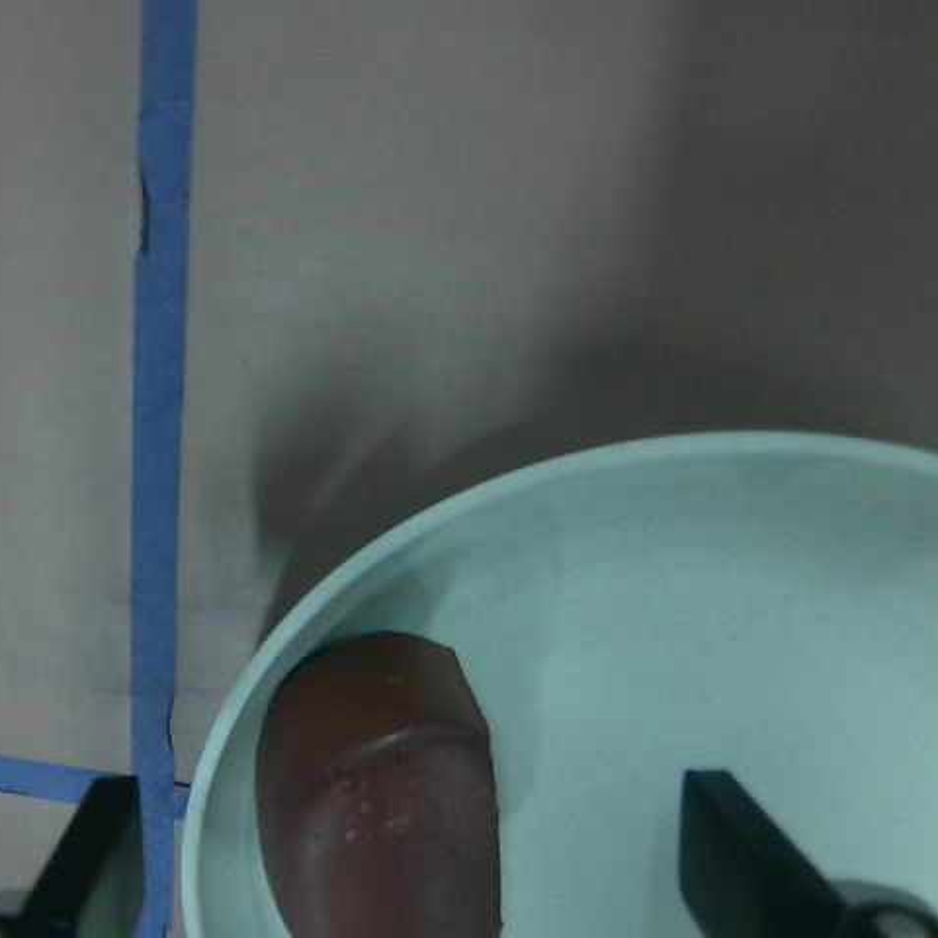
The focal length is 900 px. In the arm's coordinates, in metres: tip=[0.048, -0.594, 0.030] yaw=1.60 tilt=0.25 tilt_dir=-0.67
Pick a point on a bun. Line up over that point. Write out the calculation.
Bun: pixel (380, 774)
Going straight down, the gripper lands at: (405, 796)
Offset right in the image ≈ -0.004 m
Offset up in the image ≈ 0.013 m
Image right, in the arm's axes = (cos(yaw), sin(yaw)) = (cos(1.60), sin(1.60)) = (-0.029, 1.000)
Image up, in the arm's axes = (-sin(yaw), cos(yaw)) = (-1.000, -0.029)
Move = offset right × image right + offset up × image up = -0.004 × (-0.029, 1.000) + 0.013 × (-1.000, -0.029) = (-0.013, -0.004) m
Goal = tip + move = (0.048, -0.594) + (-0.013, -0.004) = (0.035, -0.598) m
Length of the move = √((-0.013)² + (-0.004)²) = 0.014 m
Lined up before the move (within 0.02 m)? 0.014 < 0.02, so yes
